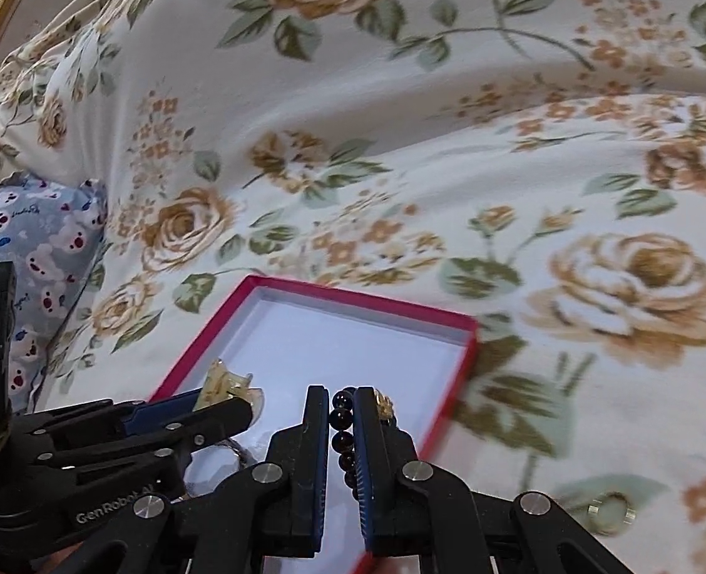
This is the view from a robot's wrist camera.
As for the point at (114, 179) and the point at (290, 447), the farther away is the point at (114, 179).
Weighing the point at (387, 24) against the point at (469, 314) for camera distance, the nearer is the point at (469, 314).
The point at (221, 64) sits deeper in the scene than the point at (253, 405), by 21.5 cm.
